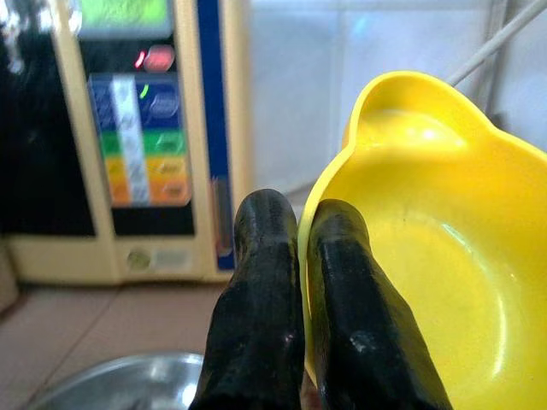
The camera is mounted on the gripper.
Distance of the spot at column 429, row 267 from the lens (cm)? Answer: 14.5 cm
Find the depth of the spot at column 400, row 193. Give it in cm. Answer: 14.7 cm
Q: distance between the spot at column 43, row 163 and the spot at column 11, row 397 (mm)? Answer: 167 mm
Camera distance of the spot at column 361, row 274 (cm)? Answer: 6.5 cm
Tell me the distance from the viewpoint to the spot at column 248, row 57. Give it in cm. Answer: 28.2 cm
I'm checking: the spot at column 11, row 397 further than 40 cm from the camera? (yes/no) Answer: No
